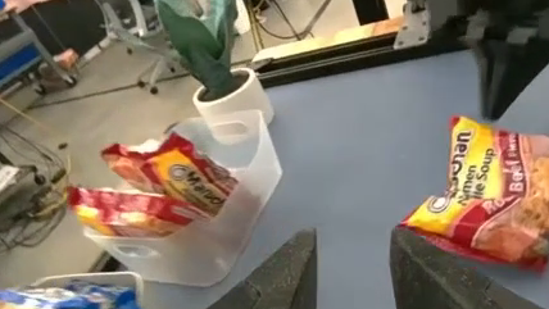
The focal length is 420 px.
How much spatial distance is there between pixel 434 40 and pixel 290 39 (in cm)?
284.2

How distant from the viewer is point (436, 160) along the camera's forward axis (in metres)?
0.42

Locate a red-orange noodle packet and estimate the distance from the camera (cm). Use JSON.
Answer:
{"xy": [506, 189], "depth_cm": 28.6}

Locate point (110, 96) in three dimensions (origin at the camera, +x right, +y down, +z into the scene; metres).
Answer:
(-1.527, -0.538, 4.110)

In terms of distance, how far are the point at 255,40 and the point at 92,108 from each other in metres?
1.69

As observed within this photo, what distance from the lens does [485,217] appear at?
0.28 meters

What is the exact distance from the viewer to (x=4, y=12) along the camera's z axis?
171.23 inches

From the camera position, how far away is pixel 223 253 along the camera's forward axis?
1.334 feet

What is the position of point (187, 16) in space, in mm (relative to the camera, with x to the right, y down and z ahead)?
(-110, -178, 557)

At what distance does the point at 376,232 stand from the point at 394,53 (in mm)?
343

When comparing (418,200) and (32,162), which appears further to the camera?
(32,162)

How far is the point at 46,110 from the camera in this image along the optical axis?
4594mm

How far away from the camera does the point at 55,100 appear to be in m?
4.80

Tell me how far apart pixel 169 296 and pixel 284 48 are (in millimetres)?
566

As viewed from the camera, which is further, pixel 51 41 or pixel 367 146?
pixel 51 41

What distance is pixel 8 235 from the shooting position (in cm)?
266.6

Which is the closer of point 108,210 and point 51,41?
point 108,210

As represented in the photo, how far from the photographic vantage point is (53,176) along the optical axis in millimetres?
3086
